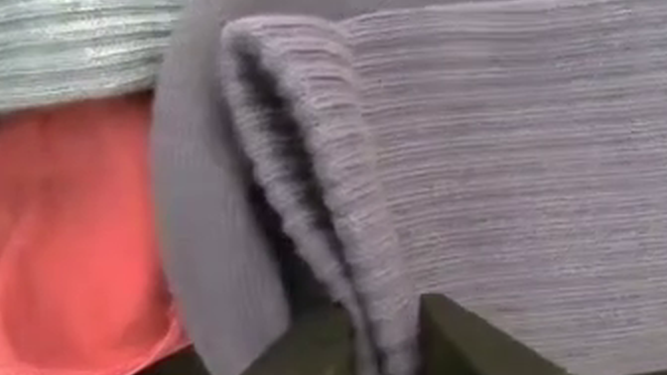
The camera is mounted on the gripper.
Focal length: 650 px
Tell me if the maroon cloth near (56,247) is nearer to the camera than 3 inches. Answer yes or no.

no

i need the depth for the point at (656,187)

5.0 inches

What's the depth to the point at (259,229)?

4.4 inches

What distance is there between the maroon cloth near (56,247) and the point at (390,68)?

2.8 inches

